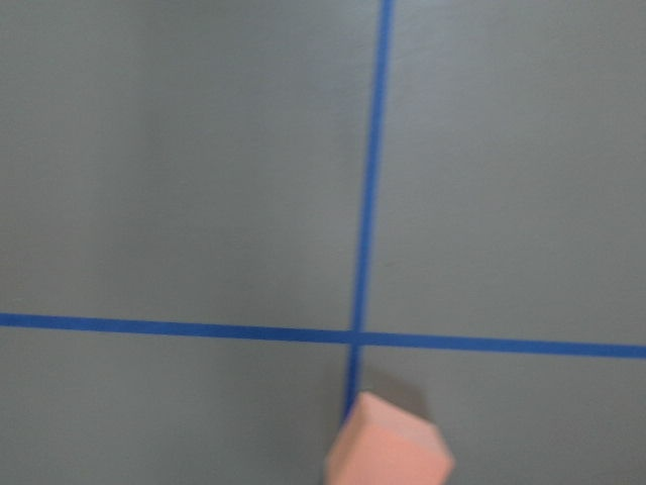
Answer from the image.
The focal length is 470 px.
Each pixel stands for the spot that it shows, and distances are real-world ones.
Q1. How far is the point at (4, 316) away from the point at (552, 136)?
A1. 432 millimetres

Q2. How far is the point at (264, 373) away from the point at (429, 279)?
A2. 141 millimetres

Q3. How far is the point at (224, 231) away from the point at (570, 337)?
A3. 268 millimetres

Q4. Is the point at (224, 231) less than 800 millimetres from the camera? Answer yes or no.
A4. Yes

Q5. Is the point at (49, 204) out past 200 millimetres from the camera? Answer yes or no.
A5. Yes

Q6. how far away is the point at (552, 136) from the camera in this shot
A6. 341 millimetres

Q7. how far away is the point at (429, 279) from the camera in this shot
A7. 344 millimetres

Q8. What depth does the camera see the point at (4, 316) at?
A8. 353 millimetres

